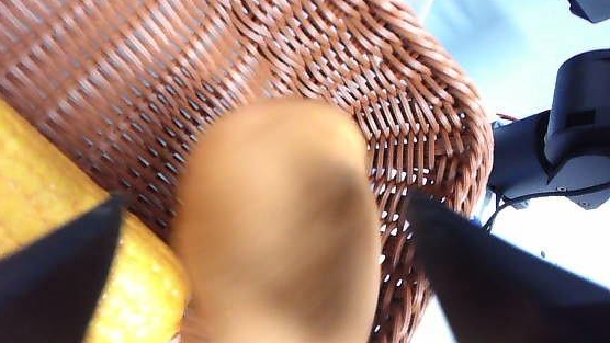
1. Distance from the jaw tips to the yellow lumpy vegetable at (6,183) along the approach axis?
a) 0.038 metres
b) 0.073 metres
a) 0.038 metres
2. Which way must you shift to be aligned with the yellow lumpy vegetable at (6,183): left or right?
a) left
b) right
a) left
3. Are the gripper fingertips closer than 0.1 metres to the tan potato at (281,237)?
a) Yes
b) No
a) Yes
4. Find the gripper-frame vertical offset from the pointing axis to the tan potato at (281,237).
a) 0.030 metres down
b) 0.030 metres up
a) 0.030 metres down
